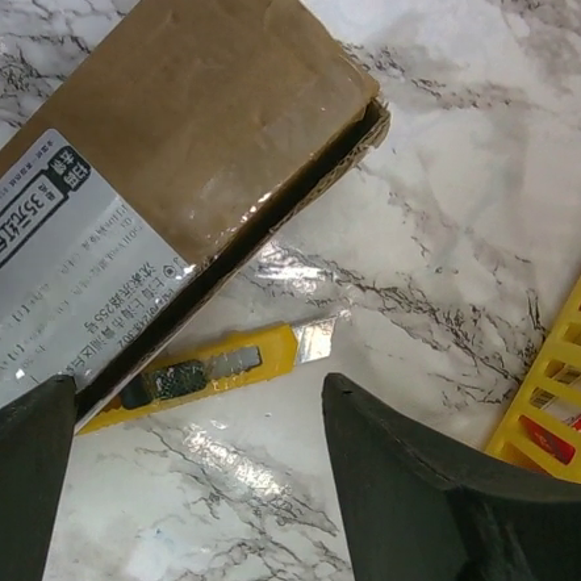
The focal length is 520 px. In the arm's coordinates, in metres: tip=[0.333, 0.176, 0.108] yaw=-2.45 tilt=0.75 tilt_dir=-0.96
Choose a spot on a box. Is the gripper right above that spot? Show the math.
Box: at (189, 133)
Where the gripper would land: (190, 335)
Offset right in the picture ≈ -0.001 m
Offset up in the picture ≈ 0.072 m
Picture right, in the arm's axes = (cos(yaw), sin(yaw)) = (cos(-2.45), sin(-2.45)) = (-0.770, -0.638)
Picture up, in the arm's axes = (-sin(yaw), cos(yaw)) = (0.638, -0.770)
Move = offset right × picture right + offset up × picture up = -0.001 × (-0.770, -0.638) + 0.072 × (0.638, -0.770) = (0.047, -0.055) m
New position = tip + move = (0.333, 0.176) + (0.047, -0.055) = (0.380, 0.121) m
Distance to move = √(0.047² + (-0.055)²) = 0.072 m
Lined up (within 0.02 m)? 0.072 ≥ 0.02, so no
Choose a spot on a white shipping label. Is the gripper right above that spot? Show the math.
White shipping label: at (32, 263)
Where the gripper would land: (190, 335)
Offset right in the picture ≈ -0.048 m
Offset up in the picture ≈ 0.036 m
Picture right, in the arm's axes = (cos(yaw), sin(yaw)) = (cos(-2.45), sin(-2.45)) = (-0.770, -0.638)
Picture up, in the arm's axes = (-sin(yaw), cos(yaw)) = (0.638, -0.770)
Move = offset right × picture right + offset up × picture up = -0.048 × (-0.770, -0.638) + 0.036 × (0.638, -0.770) = (0.060, 0.003) m
New position = tip + move = (0.333, 0.176) + (0.060, 0.003) = (0.393, 0.179) m
Distance to move = √(0.060² + 0.003²) = 0.060 m
Lined up (within 0.02 m)? 0.060 ≥ 0.02, so no
